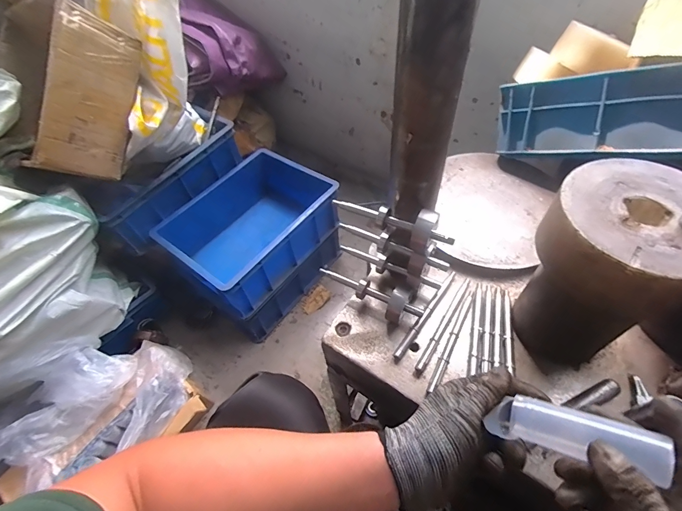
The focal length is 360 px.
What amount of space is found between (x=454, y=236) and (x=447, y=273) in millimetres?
68

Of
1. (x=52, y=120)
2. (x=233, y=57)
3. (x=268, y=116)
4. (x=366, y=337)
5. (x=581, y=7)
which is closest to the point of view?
(x=366, y=337)

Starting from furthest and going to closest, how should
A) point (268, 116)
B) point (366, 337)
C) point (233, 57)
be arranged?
point (268, 116)
point (233, 57)
point (366, 337)

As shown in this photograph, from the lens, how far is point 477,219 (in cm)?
59.0

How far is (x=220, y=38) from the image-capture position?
3.018ft

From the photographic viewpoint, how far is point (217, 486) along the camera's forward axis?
313 mm

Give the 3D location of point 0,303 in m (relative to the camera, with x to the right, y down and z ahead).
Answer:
(-0.625, 0.088, 0.657)

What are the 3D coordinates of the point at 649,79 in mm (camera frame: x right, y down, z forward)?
(423, -242, 491)

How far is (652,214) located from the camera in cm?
34.2

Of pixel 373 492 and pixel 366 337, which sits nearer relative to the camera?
pixel 373 492

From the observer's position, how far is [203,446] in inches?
13.36

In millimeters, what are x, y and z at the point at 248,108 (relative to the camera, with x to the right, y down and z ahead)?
(-315, -500, 1214)

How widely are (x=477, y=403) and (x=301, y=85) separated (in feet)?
3.867

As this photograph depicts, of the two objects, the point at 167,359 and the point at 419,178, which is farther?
the point at 167,359

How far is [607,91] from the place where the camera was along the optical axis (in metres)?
0.523

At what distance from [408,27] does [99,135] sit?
656mm

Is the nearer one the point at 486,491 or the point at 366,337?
the point at 366,337

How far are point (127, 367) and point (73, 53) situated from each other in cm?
64.1

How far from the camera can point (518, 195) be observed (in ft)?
2.028

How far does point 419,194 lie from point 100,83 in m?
0.657

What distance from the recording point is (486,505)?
0.701 meters

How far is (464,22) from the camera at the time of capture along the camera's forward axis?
28.7cm

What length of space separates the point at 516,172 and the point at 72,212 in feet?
2.863
